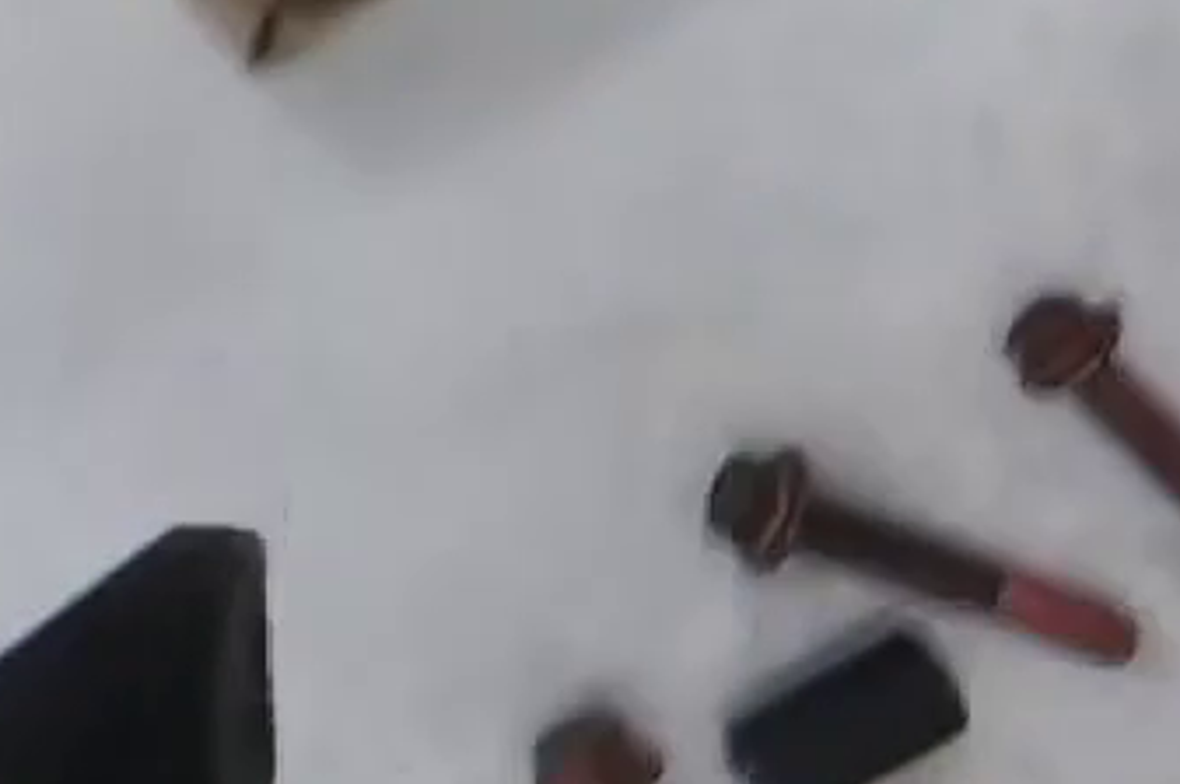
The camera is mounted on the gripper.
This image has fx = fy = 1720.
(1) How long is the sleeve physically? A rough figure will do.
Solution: roughly 35 mm
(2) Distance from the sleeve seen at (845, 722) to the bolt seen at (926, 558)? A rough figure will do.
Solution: roughly 28 mm
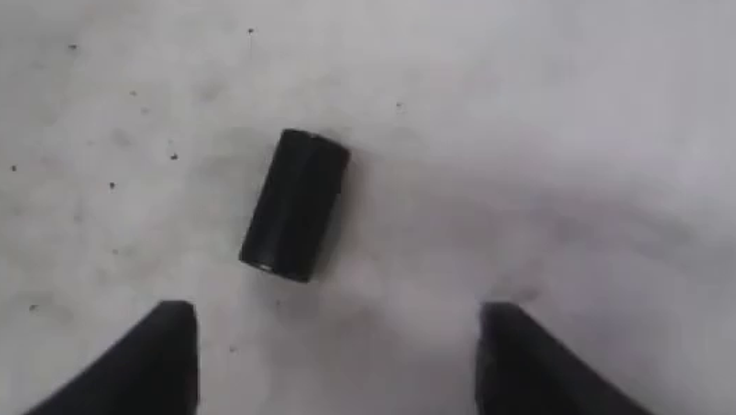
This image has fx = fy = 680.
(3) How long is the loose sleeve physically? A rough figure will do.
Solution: roughly 35 mm
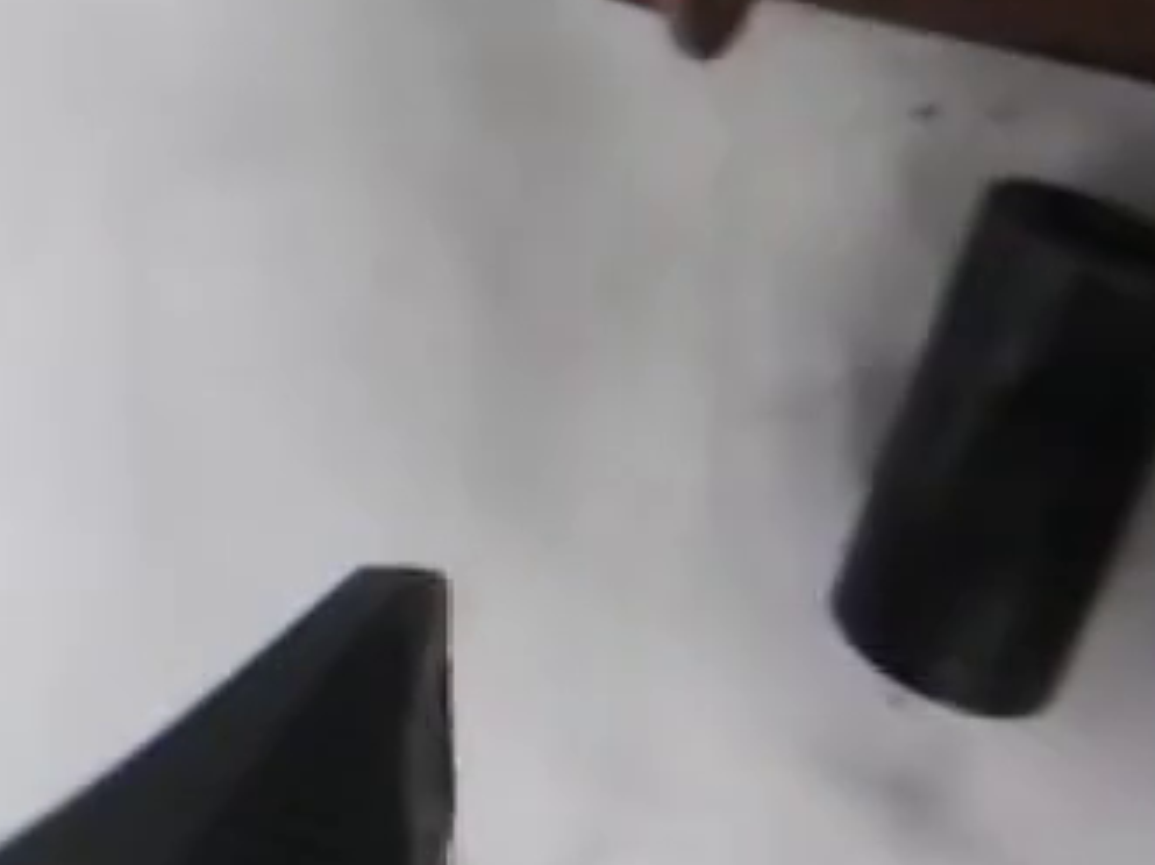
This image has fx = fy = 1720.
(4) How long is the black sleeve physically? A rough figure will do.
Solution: roughly 36 mm
